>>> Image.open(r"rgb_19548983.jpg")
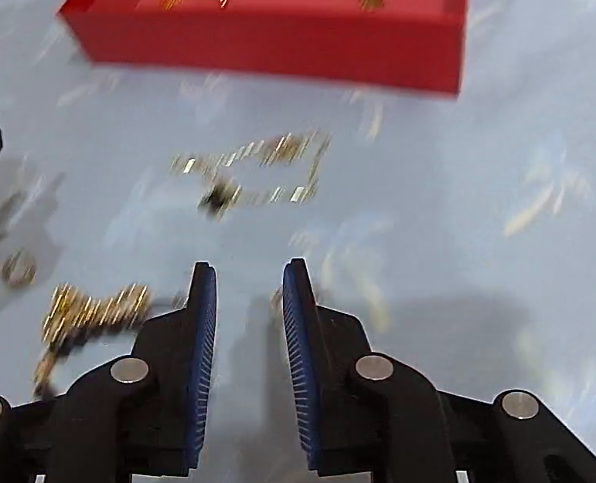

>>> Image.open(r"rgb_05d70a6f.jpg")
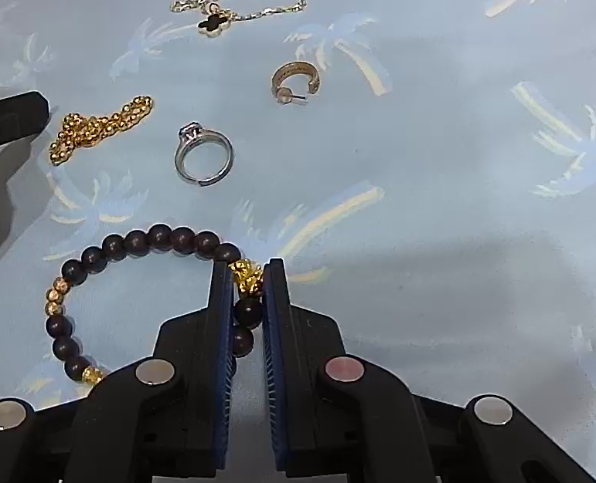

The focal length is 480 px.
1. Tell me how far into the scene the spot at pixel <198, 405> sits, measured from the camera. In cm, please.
7.4
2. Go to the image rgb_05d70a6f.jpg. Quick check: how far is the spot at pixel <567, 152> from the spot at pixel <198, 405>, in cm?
12.9
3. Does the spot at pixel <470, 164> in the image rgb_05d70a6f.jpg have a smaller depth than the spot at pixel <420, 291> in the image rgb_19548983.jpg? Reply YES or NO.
YES
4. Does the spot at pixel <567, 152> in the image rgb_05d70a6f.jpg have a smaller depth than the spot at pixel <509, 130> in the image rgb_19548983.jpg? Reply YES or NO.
YES
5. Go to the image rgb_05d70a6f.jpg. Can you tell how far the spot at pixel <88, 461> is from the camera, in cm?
5.7
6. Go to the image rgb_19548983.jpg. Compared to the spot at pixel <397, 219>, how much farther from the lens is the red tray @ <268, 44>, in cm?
3.6
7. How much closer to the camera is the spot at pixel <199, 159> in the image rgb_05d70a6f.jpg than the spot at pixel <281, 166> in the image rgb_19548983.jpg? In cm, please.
5.0
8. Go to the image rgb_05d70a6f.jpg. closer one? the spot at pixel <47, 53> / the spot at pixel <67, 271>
spot at pixel <67, 271>
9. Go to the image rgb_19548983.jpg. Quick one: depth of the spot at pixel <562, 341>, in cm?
14.8
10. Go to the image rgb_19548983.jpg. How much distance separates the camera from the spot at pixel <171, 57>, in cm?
25.5
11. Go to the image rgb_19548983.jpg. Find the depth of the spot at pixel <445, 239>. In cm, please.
17.9
